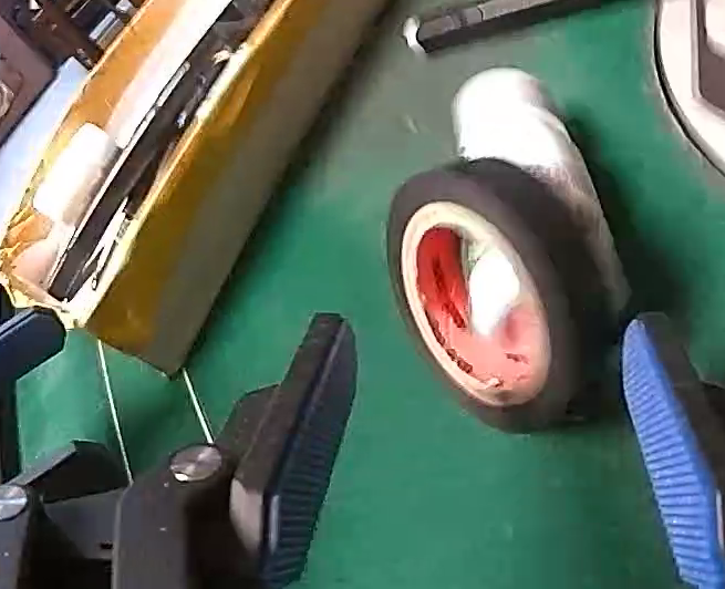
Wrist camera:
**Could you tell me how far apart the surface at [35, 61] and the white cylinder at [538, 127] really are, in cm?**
464.0

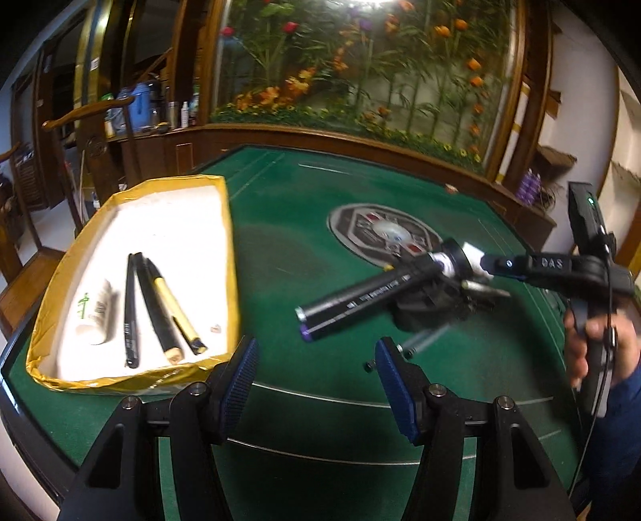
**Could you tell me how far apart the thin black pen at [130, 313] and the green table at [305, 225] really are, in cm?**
24.4

